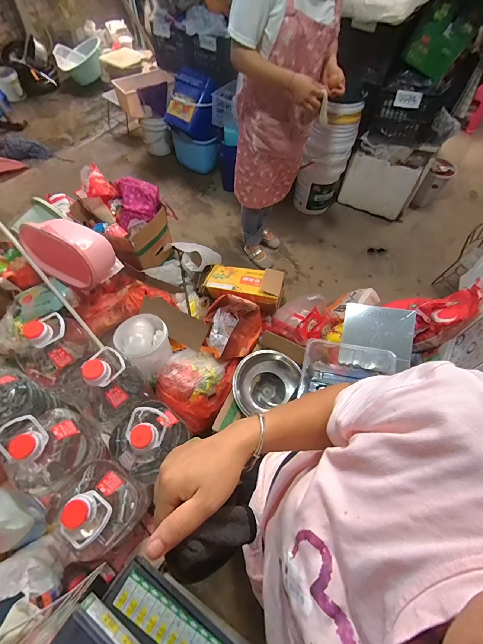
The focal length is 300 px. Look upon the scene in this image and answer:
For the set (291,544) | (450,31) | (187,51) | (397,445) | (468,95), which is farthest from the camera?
(187,51)

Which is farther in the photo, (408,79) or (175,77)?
(175,77)

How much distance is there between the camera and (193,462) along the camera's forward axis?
0.292 meters

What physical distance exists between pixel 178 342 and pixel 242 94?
1050 mm

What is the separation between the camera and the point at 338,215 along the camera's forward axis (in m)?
1.891

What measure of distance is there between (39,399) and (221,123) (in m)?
1.738

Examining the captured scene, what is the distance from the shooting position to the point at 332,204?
1877 millimetres

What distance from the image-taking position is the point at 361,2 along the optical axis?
1209 millimetres

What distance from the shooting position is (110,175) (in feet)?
6.864

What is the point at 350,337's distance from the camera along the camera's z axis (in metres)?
1.146

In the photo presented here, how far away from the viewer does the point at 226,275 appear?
4.791 ft

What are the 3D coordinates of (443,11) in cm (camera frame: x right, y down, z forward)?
(80.8, -124.1, 118.8)

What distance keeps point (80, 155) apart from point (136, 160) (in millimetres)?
384

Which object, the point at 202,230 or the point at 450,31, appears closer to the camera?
the point at 450,31

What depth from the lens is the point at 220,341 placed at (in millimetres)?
1322

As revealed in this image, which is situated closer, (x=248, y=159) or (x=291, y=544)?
(x=291, y=544)

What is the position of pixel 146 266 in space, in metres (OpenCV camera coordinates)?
(-0.499, -0.290, 1.560)

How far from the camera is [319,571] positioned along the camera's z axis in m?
0.234

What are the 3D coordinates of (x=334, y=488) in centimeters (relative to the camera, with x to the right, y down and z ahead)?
(7.8, 14.1, 25.1)

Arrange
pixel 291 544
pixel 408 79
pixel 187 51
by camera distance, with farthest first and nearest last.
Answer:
pixel 187 51 > pixel 408 79 > pixel 291 544

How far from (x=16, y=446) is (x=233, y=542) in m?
0.881

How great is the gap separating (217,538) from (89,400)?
1289mm

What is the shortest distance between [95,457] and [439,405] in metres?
1.176
